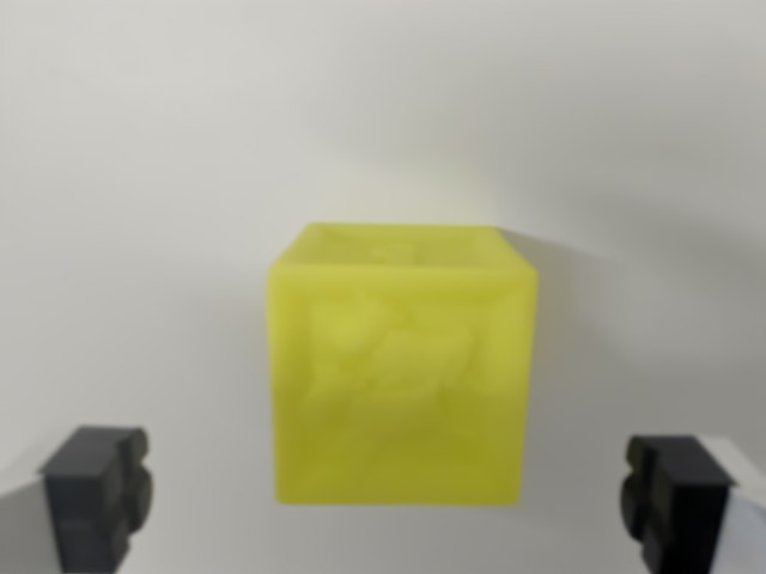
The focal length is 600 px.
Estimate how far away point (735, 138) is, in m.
0.161
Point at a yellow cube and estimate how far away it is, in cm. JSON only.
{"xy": [400, 323], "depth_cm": 12.0}
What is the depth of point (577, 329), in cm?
17.6
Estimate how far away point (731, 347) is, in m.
0.177
